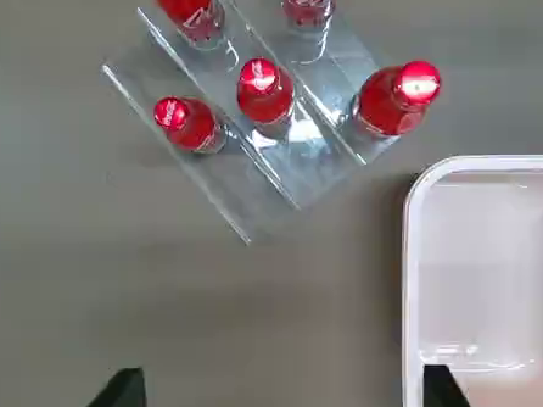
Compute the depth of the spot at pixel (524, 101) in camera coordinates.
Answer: approximately 59.1 centimeters
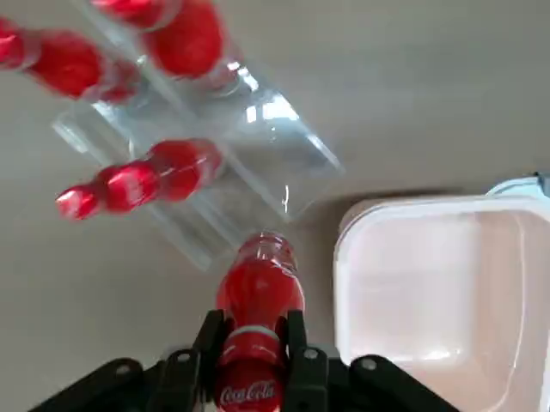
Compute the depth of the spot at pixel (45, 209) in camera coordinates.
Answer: approximately 49.6 centimeters
